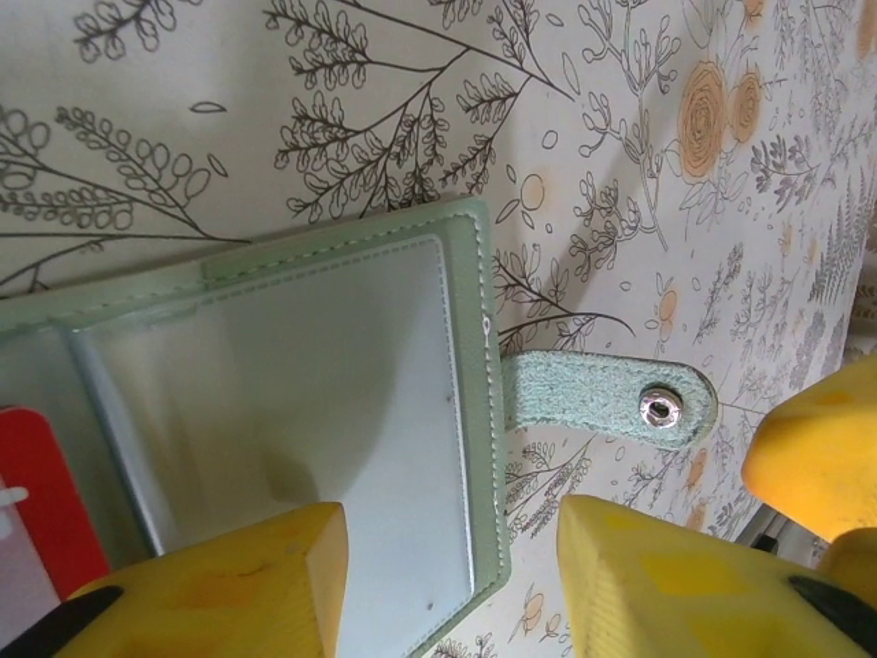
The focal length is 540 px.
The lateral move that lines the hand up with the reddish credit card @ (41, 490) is 49 millimetres left.
